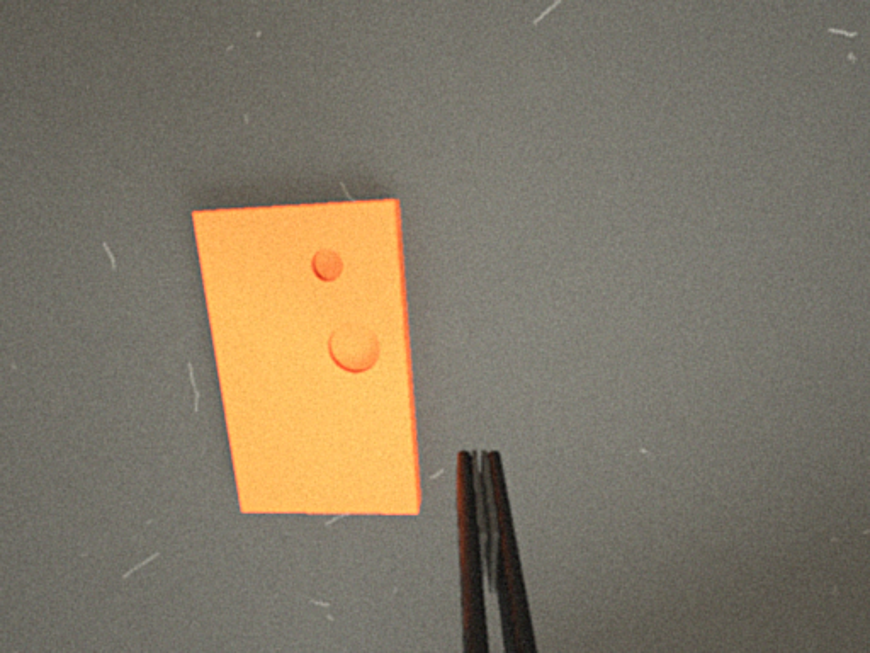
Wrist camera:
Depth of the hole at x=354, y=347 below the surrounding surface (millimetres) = 3
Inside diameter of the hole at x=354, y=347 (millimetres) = 17
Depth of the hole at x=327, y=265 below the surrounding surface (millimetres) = 4
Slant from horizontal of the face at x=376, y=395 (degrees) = 0
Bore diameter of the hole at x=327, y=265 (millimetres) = 10
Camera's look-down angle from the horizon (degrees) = 75
